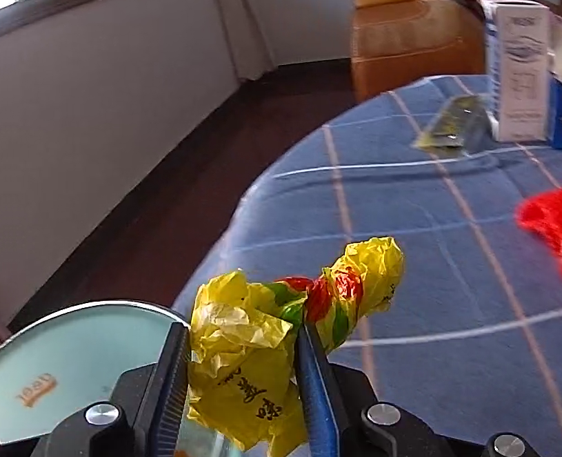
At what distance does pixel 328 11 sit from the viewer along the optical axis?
2.382 meters

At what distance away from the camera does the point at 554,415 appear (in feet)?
0.504

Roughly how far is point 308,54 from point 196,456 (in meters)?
2.633

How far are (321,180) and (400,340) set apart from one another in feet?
0.567

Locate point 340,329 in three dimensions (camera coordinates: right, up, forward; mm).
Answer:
(20, -33, 136)

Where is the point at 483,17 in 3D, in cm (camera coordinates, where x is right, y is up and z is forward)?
(69.9, 70.5, 120.1)

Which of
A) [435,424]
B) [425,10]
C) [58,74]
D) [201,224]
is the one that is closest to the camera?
[435,424]

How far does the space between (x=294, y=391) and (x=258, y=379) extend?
1.1 centimetres

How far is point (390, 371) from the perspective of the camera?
194mm

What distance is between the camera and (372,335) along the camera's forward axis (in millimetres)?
215

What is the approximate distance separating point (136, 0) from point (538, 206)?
1853 millimetres

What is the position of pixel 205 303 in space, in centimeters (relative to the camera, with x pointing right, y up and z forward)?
(-2.1, -2.1, 11.5)

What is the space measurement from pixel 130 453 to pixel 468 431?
0.150m

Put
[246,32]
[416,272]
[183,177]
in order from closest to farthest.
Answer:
1. [416,272]
2. [183,177]
3. [246,32]

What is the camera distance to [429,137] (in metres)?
0.383

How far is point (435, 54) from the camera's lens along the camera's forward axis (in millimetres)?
1031

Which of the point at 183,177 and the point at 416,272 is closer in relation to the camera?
the point at 416,272

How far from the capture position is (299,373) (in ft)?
0.343

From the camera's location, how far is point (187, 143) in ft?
6.576

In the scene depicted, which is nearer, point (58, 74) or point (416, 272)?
point (416, 272)

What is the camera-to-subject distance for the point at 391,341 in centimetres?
21.0

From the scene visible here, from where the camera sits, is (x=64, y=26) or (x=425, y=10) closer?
(x=425, y=10)
